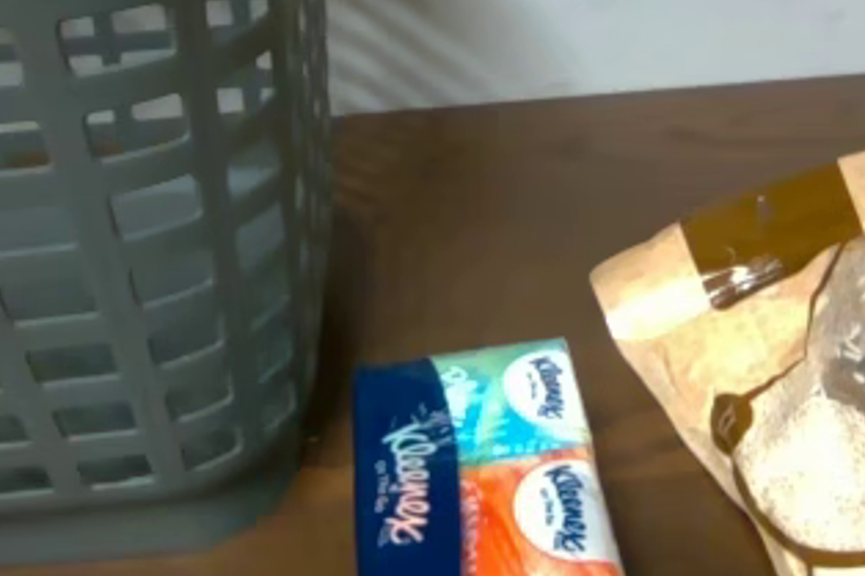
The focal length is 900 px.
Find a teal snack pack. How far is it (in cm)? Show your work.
Pixel: (511, 387)
Endpoints: (450, 411), (577, 390)
Apparent span = sqrt((577 - 450)^2 + (411 - 390)^2) = 129 px
True span: about 4.1 cm
Distance from the camera = focal length * true span / apparent span = 900 * 4.1 / 129 = 28.6 cm
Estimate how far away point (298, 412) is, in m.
0.31
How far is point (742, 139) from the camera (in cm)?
56.1
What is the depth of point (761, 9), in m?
0.61
